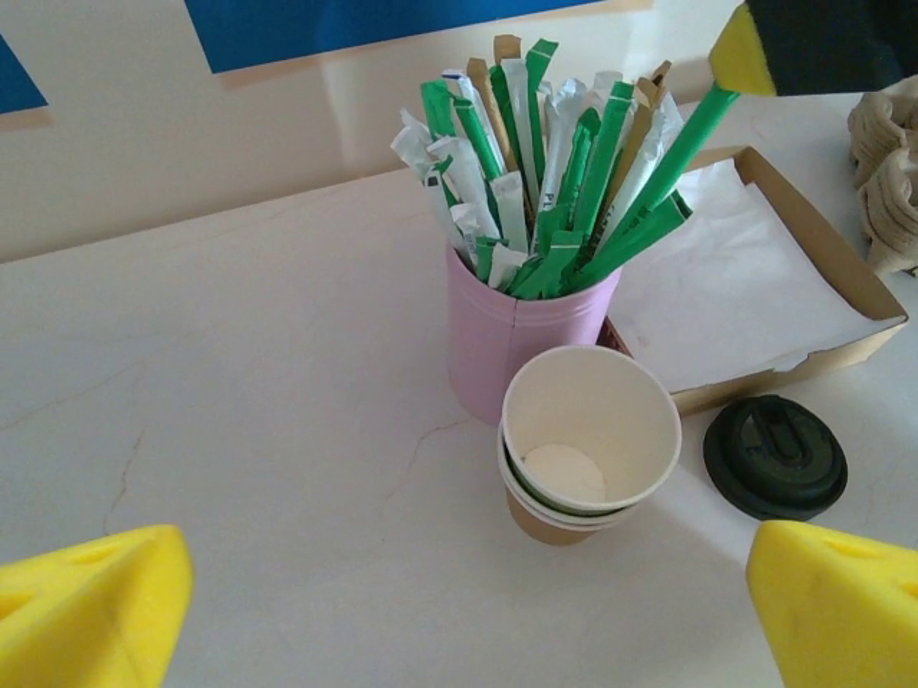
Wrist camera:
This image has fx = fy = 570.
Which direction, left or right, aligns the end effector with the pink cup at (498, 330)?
right
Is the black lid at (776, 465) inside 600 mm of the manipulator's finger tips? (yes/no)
Yes.
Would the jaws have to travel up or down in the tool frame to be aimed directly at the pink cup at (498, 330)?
down
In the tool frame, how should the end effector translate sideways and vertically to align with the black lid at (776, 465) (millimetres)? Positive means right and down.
(206, 161)
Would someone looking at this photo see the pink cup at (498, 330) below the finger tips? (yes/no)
No.
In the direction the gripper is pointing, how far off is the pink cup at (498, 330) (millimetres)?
221
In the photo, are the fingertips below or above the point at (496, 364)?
Below.
